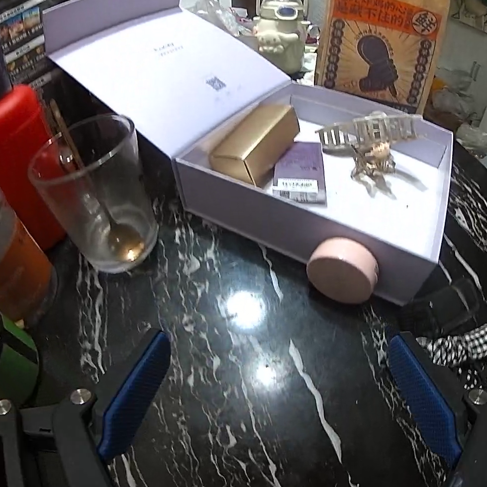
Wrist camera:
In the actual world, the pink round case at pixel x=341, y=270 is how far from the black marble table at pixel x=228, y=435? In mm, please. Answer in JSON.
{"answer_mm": 130}
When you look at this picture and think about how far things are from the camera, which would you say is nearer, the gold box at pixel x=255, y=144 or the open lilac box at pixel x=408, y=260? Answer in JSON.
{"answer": "open lilac box"}
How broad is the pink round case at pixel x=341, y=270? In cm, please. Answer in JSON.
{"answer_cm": 4.8}
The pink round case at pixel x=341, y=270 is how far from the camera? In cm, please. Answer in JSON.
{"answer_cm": 19.8}
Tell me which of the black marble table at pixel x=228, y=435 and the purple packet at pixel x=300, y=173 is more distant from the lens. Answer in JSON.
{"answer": "purple packet"}
